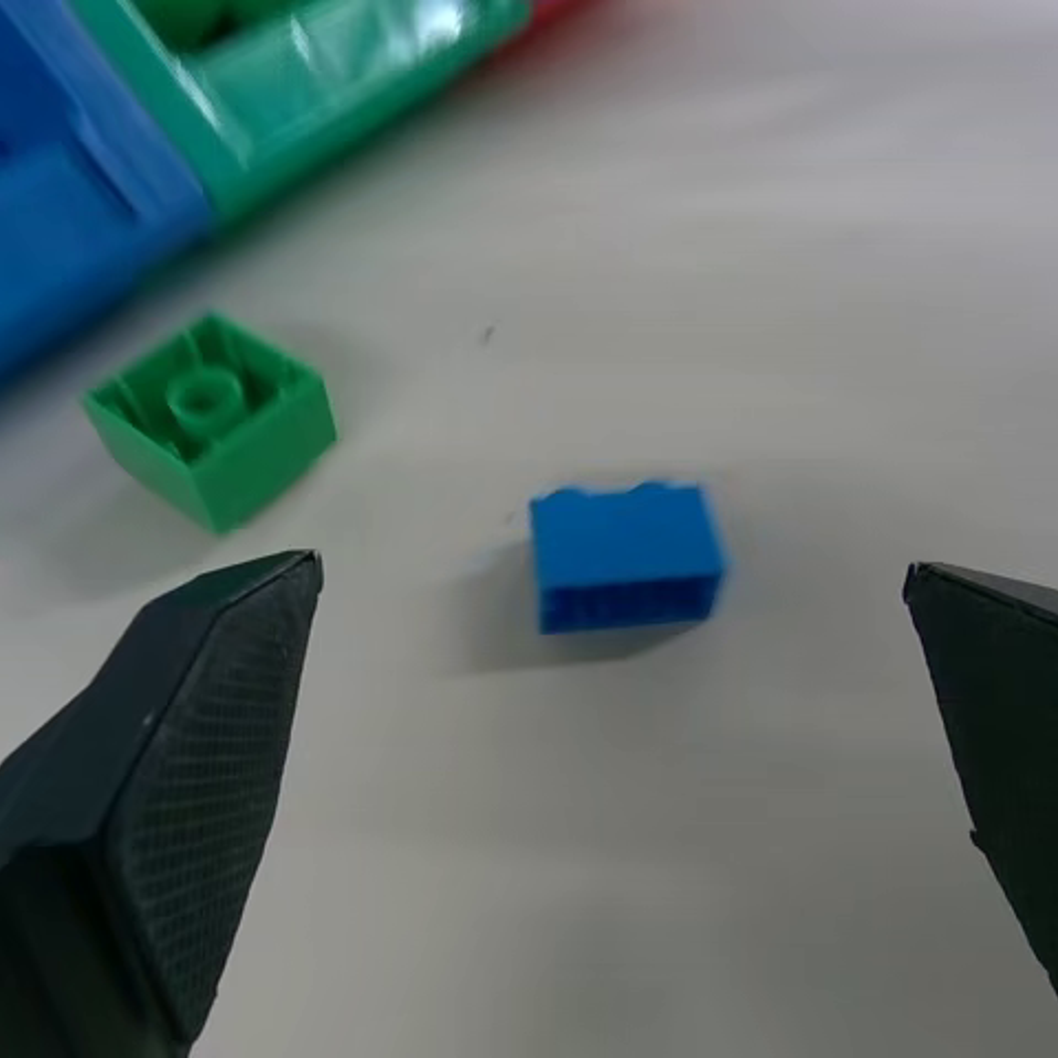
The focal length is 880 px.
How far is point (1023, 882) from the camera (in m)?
0.078
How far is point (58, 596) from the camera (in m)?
0.168
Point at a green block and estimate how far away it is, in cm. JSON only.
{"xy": [214, 419], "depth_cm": 16.6}
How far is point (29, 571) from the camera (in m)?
0.171
